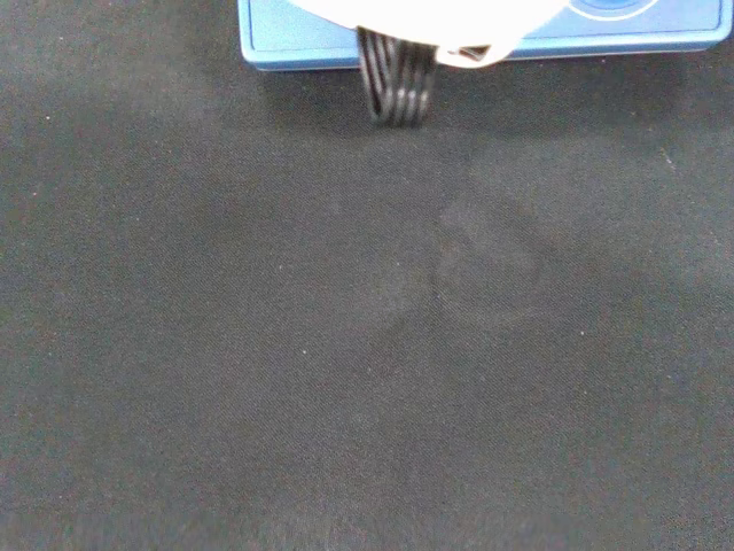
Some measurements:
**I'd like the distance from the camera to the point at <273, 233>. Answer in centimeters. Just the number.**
24.4

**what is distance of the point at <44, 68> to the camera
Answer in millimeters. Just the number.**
266

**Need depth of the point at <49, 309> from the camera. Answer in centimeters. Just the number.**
24.2

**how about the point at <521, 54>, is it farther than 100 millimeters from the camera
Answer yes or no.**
Yes.

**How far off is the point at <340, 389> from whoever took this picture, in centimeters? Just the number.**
22.8

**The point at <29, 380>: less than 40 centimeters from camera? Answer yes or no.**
Yes.

